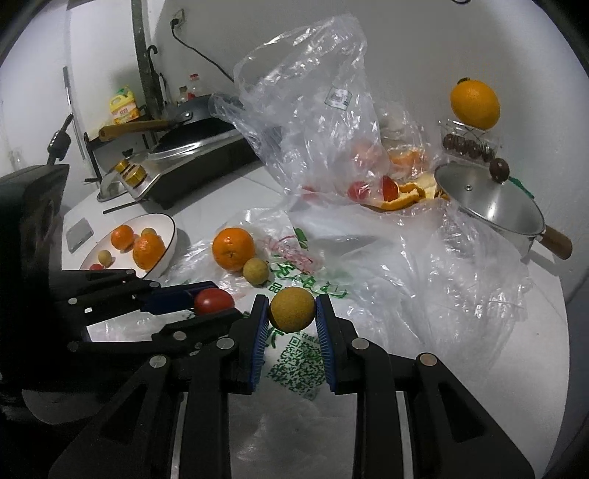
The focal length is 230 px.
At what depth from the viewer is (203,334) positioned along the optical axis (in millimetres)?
113

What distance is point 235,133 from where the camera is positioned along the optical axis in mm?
406

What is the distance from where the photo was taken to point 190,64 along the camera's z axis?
2.180 ft

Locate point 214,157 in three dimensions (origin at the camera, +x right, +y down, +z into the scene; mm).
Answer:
(-145, -158, 389)

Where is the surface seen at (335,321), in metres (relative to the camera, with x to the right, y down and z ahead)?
(0.020, 0.035, 0.095)

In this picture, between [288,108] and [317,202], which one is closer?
[317,202]

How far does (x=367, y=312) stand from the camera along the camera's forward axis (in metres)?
0.177

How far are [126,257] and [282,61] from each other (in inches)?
13.90

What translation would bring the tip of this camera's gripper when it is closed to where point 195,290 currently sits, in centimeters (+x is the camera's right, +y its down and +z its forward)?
(-6.8, -0.2, 1.7)

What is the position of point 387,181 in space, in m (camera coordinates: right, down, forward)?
(0.127, -0.078, 0.273)

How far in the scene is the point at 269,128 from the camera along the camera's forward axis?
1.011 ft

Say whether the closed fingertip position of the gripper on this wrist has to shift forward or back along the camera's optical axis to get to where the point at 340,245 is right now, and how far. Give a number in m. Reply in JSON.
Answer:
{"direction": "forward", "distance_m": 0.055}

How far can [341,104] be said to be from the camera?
0.255 meters

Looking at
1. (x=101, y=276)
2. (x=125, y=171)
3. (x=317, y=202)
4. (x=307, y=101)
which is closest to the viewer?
(x=101, y=276)

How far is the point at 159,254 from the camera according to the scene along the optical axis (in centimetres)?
22.6

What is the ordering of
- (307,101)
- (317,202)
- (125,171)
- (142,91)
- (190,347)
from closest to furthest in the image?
(190,347), (317,202), (307,101), (125,171), (142,91)

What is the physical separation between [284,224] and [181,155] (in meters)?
0.268

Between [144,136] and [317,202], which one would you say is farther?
[144,136]

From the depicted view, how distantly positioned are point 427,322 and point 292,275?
140 millimetres

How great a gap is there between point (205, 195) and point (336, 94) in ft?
0.932

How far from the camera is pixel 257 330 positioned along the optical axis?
0.091 metres

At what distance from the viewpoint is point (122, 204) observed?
44.8cm

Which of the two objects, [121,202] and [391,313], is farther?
[121,202]

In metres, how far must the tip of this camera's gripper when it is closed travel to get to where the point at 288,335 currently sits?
0.062

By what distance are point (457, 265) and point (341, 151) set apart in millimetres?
208

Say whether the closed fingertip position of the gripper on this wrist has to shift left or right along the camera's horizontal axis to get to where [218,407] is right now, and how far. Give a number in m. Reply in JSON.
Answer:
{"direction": "left", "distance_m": 0.022}

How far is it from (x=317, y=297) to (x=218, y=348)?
0.197ft
